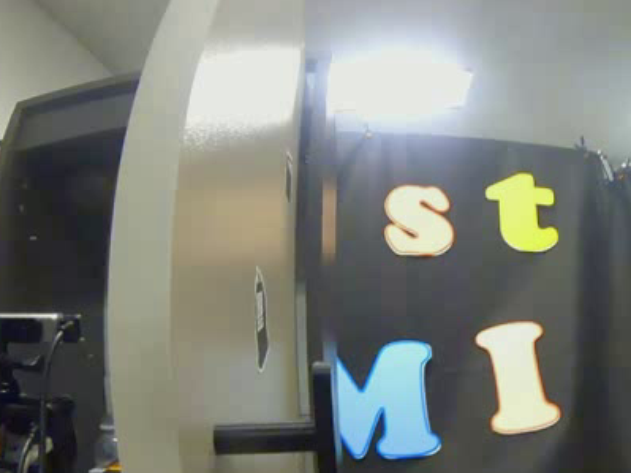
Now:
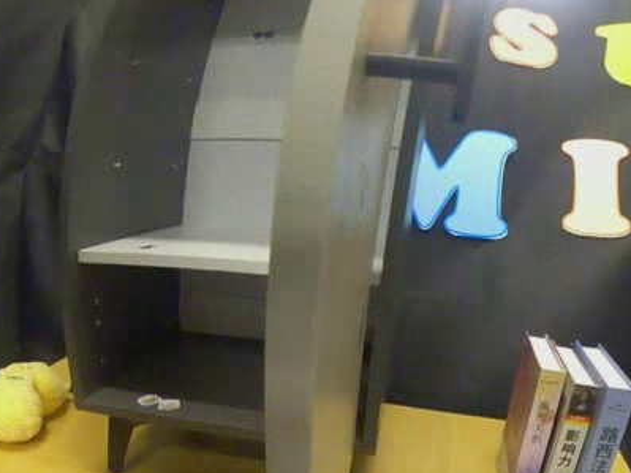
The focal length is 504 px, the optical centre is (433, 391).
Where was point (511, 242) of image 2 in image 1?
[446, 455]
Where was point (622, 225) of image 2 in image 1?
[550, 413]
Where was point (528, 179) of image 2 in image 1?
[450, 383]
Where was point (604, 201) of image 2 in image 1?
[528, 391]
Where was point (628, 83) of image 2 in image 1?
[527, 248]
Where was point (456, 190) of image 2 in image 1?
[382, 412]
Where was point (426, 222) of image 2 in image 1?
[359, 450]
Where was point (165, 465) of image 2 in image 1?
out of view
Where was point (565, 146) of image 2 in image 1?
[479, 338]
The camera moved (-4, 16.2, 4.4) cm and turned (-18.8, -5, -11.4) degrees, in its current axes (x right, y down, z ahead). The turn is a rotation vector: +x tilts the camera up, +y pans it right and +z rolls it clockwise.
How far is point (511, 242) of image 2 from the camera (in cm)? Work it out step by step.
Same point in image 1: (446, 455)
Lens distortion: too large to triangulate
Estimated depth ≈ 101.4 cm
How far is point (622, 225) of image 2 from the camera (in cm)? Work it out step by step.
Same point in image 1: (550, 413)
Lens distortion: too large to triangulate
Estimated depth ≈ 102.5 cm
